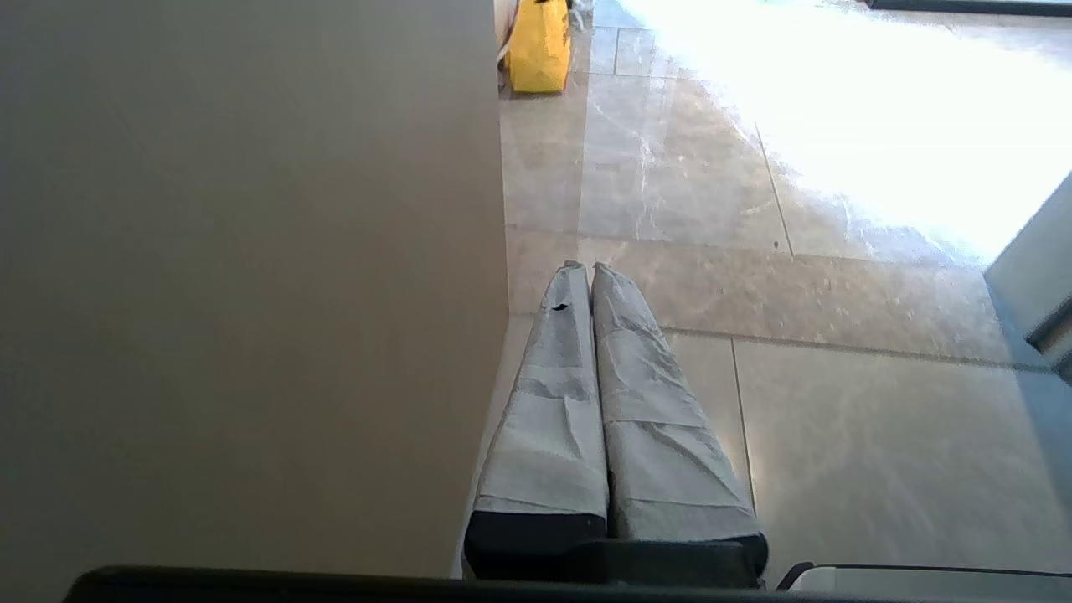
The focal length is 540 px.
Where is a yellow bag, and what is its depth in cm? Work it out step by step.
Position in the image: (538, 55)
Opposite edges: (508, 46), (570, 46)
Size in the image = 570 − 508 = 62 px
True size ≈ 18.7 cm
Distance = focal length × true size ÷ size in the image = 540 × 18.7 ÷ 62 = 162.9 cm
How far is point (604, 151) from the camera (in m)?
1.435
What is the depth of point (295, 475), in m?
0.301
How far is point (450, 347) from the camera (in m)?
0.619
